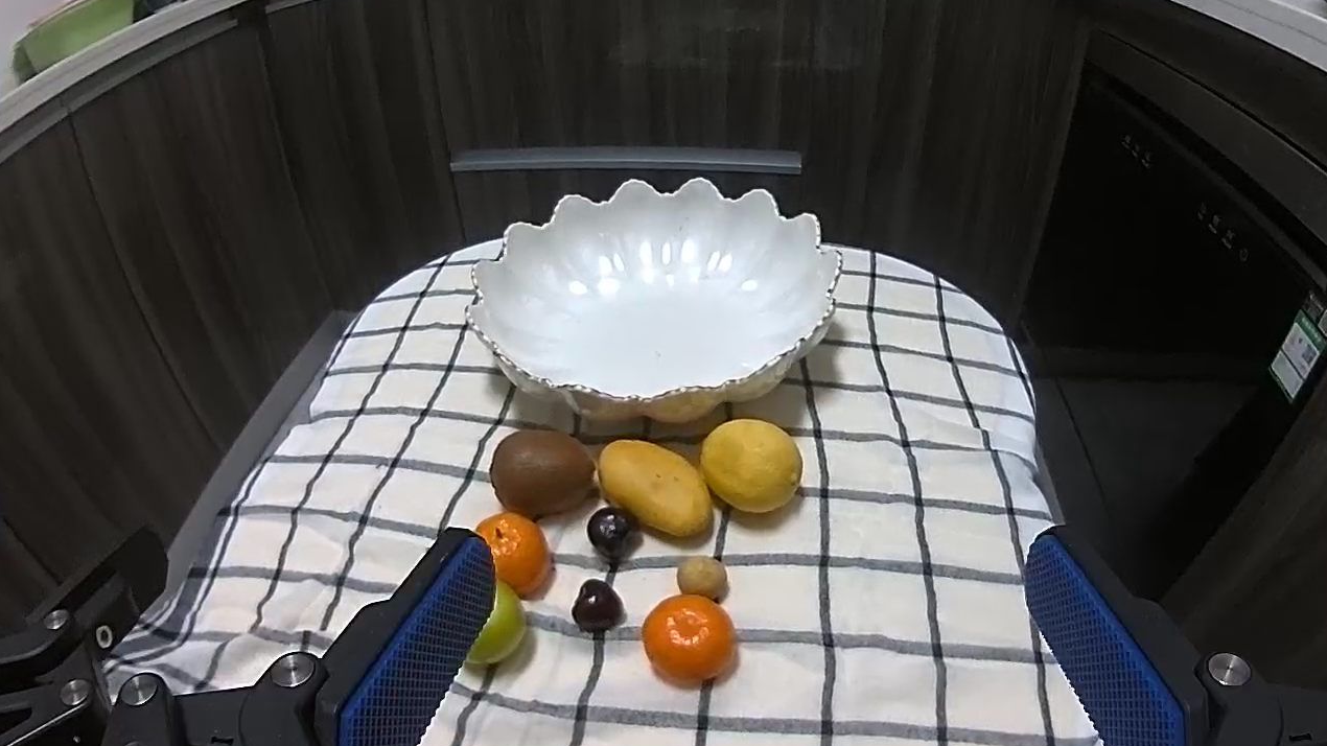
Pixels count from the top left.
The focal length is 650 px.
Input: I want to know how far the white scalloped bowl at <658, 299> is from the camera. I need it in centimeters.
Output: 55.6 cm.
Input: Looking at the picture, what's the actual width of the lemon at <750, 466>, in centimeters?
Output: Probably around 6.1 cm.
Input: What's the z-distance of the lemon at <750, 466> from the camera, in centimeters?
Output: Roughly 36.2 cm from the viewpoint.
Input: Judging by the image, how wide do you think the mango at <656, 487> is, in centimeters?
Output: Something like 5.0 cm.
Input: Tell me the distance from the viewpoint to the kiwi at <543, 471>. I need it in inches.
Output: Close to 14.0 in.
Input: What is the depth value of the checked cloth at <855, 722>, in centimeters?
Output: It's about 28.0 cm away.
